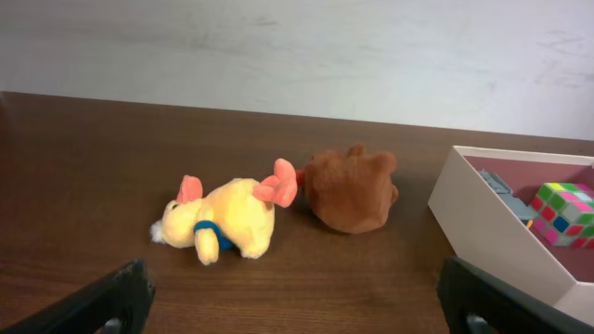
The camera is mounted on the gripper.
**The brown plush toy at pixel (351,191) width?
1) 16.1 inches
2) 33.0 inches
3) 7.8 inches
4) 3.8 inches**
4)

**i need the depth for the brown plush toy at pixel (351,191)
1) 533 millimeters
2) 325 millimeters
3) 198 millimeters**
2)

